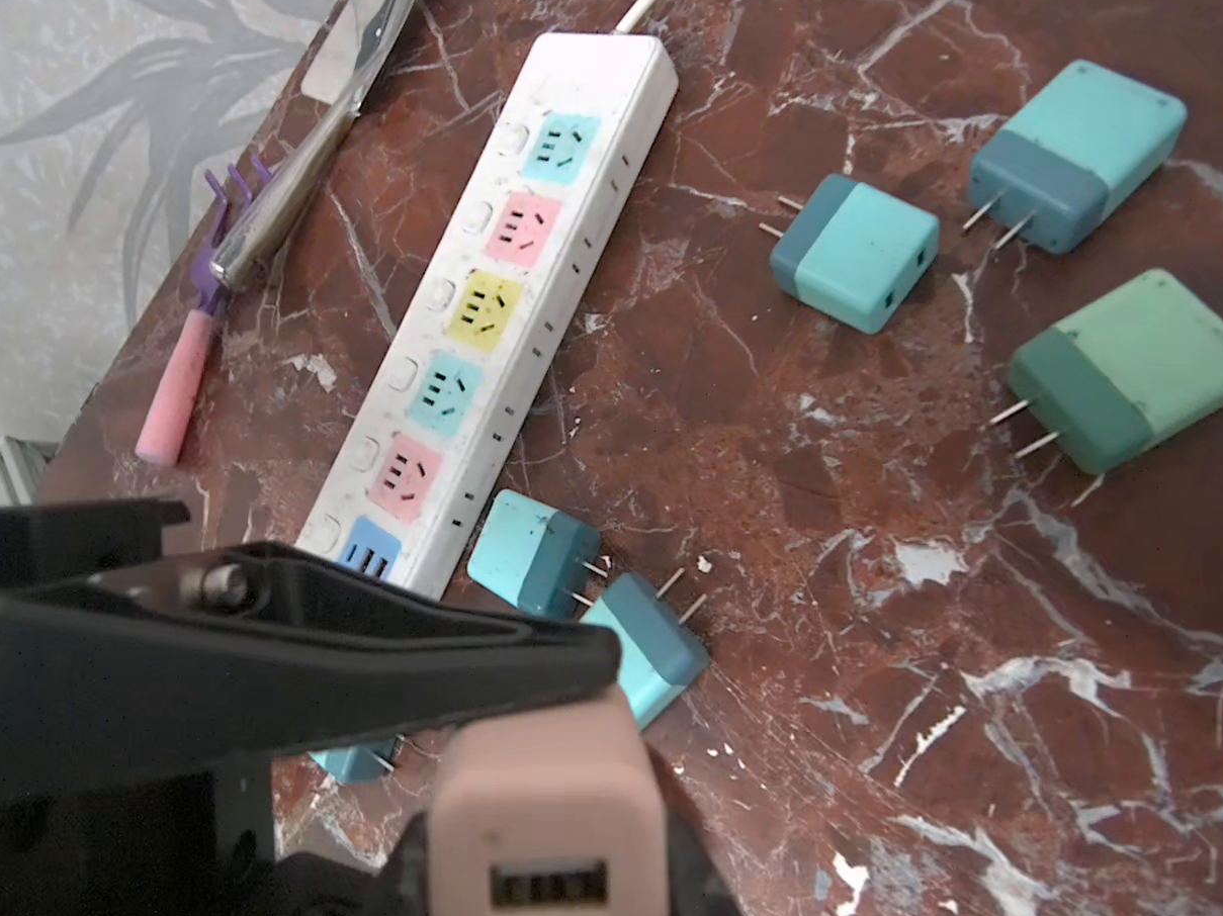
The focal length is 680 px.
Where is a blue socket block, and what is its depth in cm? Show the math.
Pixel: (851, 261)
Endpoints: (793, 221), (915, 282)
Size in the image = √((915 − 793)² + (282 − 221)²) = 136 px
Real size ≈ 4.9 cm
Depth = focal length × real size ÷ size in the image = 680 × 4.9 ÷ 136 = 24.5 cm
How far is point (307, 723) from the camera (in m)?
0.083
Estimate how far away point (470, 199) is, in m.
0.357
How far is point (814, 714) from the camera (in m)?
0.243
